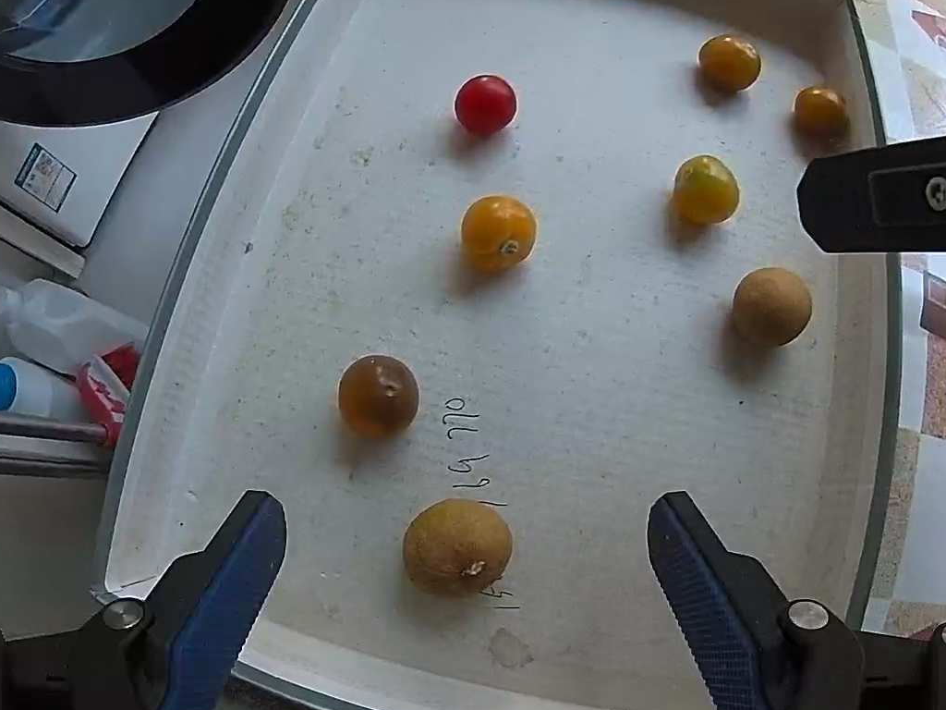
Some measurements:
<question>How wide is the brown round fruit at column 457, row 543, for grasping purposes?</question>
<answer>Around 27 mm</answer>
<question>How wide does the hand have to open to take the yellow tomato at column 498, row 229?</question>
<answer>Around 21 mm</answer>
<question>Who's farther from the camera here, the white tray or the brown round fruit at column 457, row 543?</question>
<answer>The white tray</answer>
<question>How far off is the small red tomato at column 483, row 104 from whoever took this picture?</question>
<answer>Around 171 mm</answer>
